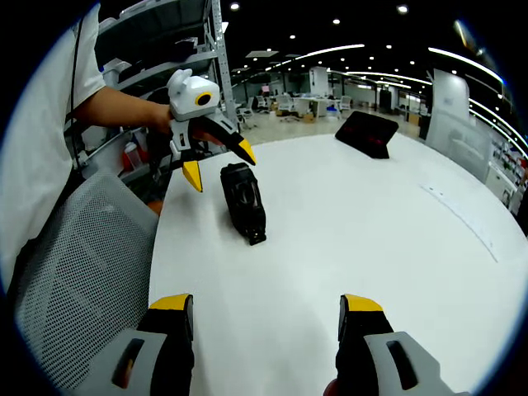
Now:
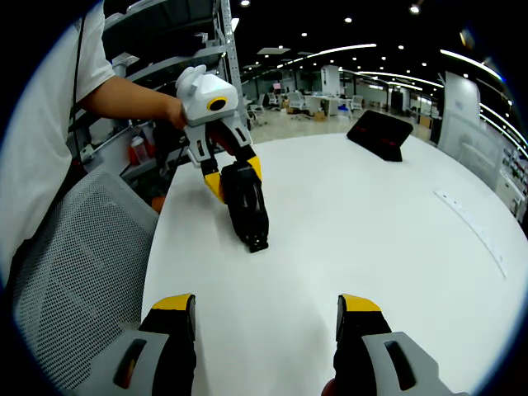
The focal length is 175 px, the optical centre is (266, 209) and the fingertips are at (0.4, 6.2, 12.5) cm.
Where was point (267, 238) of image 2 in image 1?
[265, 232]
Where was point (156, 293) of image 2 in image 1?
[159, 294]
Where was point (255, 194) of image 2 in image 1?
[253, 191]
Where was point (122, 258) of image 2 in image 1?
[125, 259]
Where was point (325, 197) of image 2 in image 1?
[316, 194]
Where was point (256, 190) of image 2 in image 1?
[253, 187]
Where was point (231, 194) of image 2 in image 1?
[230, 192]
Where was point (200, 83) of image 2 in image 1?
[189, 81]
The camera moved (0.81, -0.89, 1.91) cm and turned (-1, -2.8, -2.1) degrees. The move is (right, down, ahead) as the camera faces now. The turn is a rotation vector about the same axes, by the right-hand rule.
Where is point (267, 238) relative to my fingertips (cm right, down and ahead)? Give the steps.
Same point in image 1: (265, 232)
Lens distortion: small
Corrected for the turn = (265, 232) rotated by (1, 2.8, 2.1) degrees = (273, 229)
Parallax in y = 229 − 238 = -9 px, too small to triangulate
Estimated depth ≈ 22.2 cm
Right of the camera = (x − centre x) × depth ÷ focal length = (267 − 266) × 22.2 ÷ 175 = 0.1 cm
Down from the camera = (y − centre y) × depth ÷ focal length = (238 − 209) × 22.2 ÷ 175 = 3.7 cm
From the fingertips = (right, down, depth) − fingertips = (0.1, 3.7, 22.2) − (0.4, 6.2, 12.5) = (-0.3, -2.5, 9.7) cm
Would the fingertips close on that exact spot? no
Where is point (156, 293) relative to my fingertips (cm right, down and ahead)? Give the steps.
Same point in image 1: (159, 294)
Lens distortion: too large to triangulate
Estimated depth ≈ 16.7 cm
Right of the camera ≈ -13.7 cm
Down from the camera ≈ 10.3 cm
From the fingertips = (right, down, depth) − fingertips = (-13.7, 10.3, 16.7) − (0.4, 6.2, 12.5) = (-14.1, 4.1, 4.2) cm
Would the fingertips close on that exact spot? no
